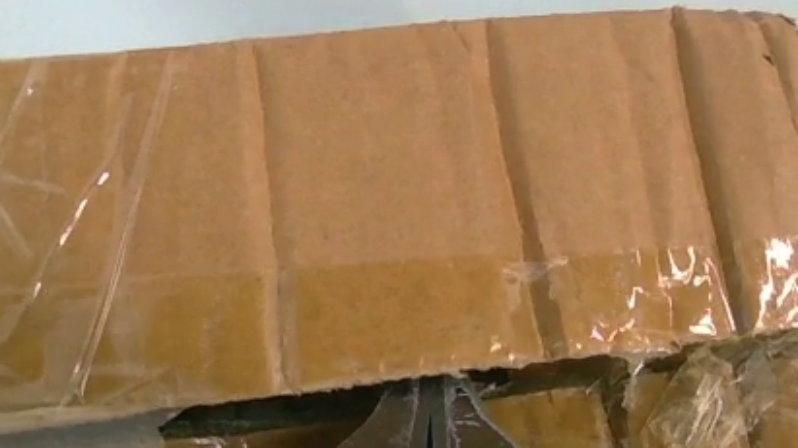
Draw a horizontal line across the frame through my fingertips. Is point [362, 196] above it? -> yes
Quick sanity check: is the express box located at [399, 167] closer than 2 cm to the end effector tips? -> no
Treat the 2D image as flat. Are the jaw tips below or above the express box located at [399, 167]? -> below
